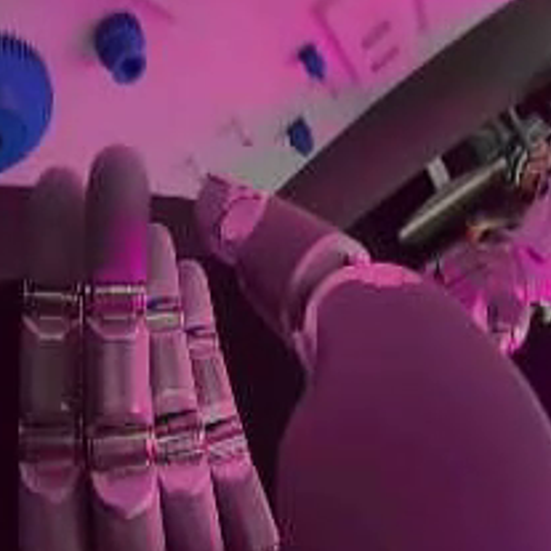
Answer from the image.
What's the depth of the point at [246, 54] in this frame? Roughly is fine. About 8 in
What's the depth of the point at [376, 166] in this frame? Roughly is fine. About 21 in
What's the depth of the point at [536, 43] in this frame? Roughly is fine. About 15 in
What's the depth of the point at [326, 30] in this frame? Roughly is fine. About 9 in
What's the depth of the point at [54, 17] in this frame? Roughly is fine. About 5 in
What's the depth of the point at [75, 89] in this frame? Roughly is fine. About 6 in
